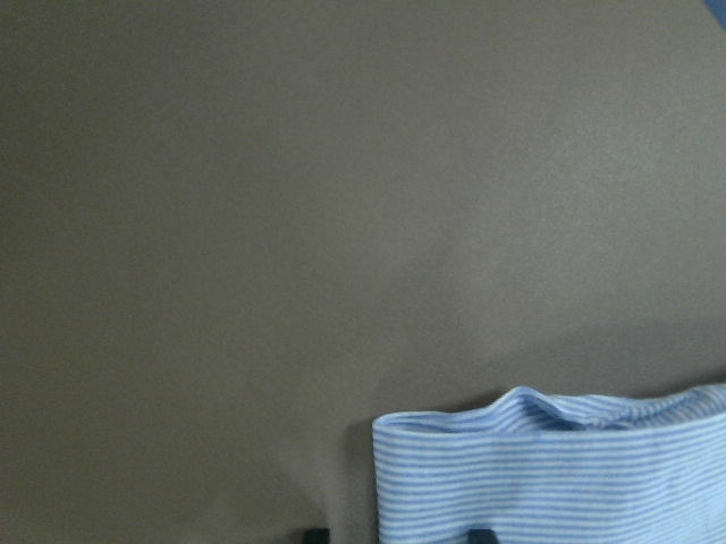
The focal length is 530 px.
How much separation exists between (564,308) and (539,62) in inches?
3.27

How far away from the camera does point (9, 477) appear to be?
0.131 m

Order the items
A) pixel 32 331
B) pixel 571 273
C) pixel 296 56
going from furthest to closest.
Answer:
pixel 571 273 → pixel 296 56 → pixel 32 331

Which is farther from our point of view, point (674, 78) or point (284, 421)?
point (674, 78)

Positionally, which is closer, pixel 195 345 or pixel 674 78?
pixel 195 345

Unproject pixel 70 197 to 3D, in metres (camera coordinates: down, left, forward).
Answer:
(-0.020, 0.076, 0.136)

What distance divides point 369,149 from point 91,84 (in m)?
0.077

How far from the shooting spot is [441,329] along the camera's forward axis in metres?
0.165

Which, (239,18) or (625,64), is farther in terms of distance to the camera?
(625,64)

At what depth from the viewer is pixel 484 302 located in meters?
0.169

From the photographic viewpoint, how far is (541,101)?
0.176 metres

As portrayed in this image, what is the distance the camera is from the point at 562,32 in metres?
0.179

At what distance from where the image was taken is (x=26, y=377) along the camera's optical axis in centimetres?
13.3

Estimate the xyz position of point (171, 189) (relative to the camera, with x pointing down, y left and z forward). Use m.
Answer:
(-0.023, 0.052, 0.143)

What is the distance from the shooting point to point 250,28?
150 mm

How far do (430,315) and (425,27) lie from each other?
0.296 feet

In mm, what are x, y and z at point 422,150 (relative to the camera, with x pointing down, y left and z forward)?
(-39, -18, 164)

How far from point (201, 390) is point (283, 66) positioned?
0.310ft

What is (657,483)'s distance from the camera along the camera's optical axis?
165 mm

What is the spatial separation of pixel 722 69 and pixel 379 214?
0.149m

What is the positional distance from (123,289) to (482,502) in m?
0.119

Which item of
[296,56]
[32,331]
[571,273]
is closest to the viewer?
[32,331]

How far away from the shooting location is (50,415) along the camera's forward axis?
0.440ft
